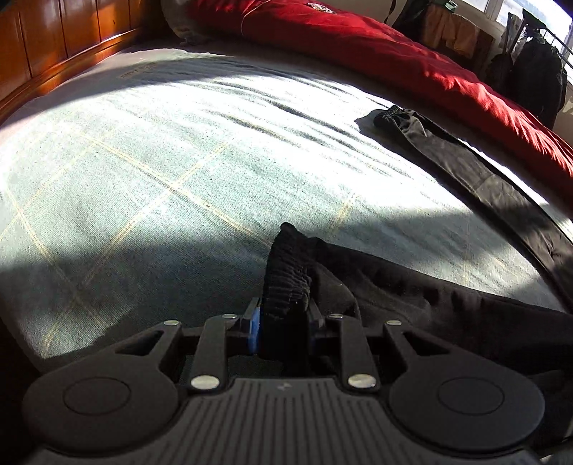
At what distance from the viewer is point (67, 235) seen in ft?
0.665

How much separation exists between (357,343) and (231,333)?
4.4cm

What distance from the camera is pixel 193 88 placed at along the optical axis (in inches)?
15.68

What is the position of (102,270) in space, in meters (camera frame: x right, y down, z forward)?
(-0.157, 0.026, 0.193)

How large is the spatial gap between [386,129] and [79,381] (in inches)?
18.10

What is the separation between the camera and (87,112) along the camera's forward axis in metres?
0.332

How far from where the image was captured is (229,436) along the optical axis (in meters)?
0.043

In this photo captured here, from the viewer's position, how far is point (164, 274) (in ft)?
0.663

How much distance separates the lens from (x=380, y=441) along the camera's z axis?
40mm

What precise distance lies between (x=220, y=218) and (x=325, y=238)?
9.9 centimetres

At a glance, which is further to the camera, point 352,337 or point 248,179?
point 248,179

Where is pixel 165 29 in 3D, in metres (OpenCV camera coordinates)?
(-0.393, -0.705, 0.613)

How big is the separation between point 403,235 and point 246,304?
0.582ft

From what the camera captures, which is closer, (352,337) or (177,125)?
(352,337)

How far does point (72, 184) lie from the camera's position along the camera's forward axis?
0.786 ft

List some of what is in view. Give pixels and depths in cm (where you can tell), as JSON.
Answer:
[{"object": "wooden headboard", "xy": [54, 39]}, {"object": "red quilt", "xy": [358, 39], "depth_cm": 51.7}, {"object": "bed", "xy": [143, 200], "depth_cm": 24.1}]

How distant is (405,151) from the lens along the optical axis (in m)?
0.369

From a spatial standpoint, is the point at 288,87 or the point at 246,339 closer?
the point at 246,339
